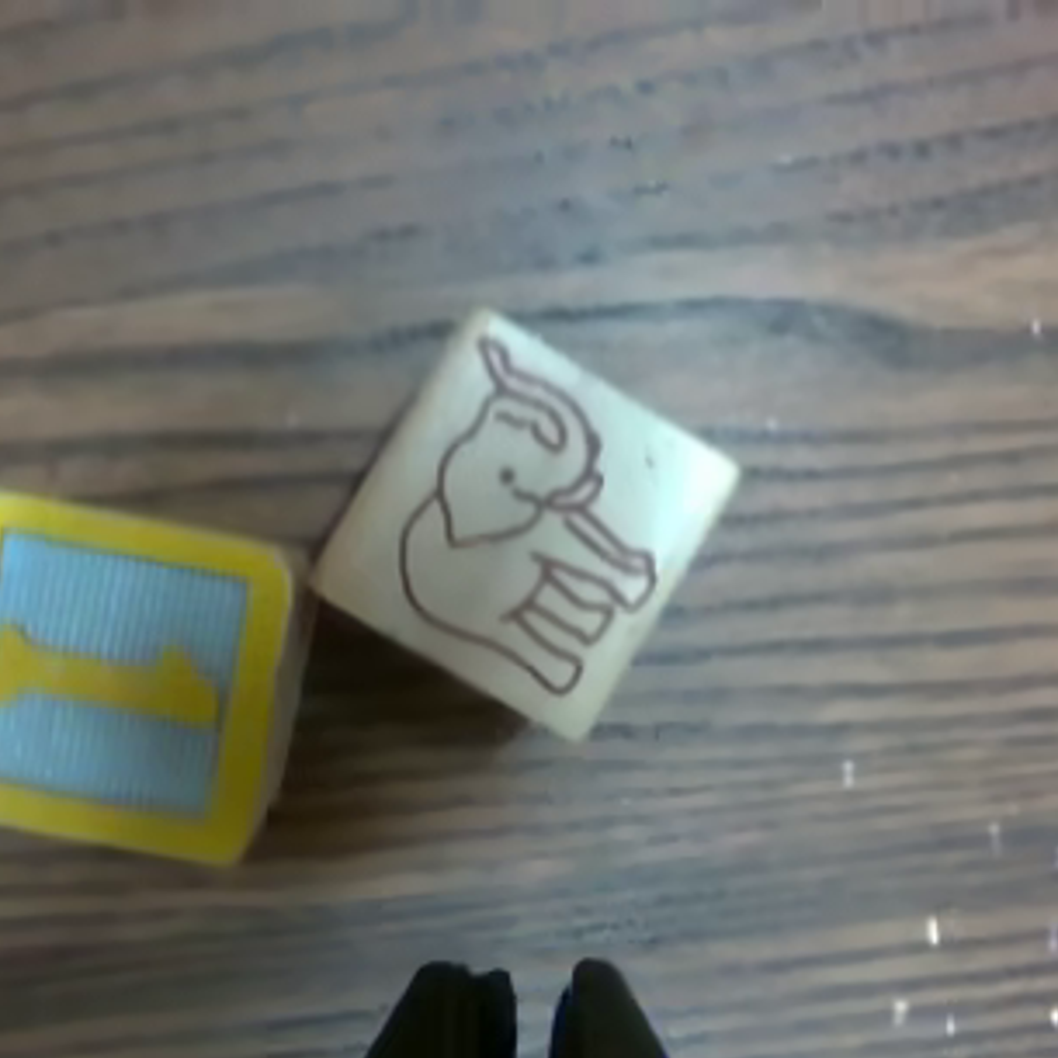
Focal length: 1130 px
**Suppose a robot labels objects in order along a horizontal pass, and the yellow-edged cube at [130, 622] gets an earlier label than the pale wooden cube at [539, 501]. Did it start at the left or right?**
left

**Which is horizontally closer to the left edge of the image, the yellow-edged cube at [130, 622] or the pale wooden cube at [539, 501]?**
the yellow-edged cube

